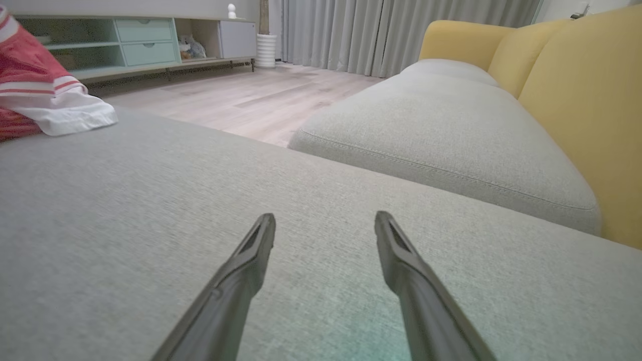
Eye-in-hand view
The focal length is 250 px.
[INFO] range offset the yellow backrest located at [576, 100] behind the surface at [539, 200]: 10.3 in
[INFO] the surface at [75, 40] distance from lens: 62.1 in
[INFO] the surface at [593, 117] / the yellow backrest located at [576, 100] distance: 5.3 in
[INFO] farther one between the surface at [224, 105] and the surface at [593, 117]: the surface at [224, 105]
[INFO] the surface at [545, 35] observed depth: 41.1 in
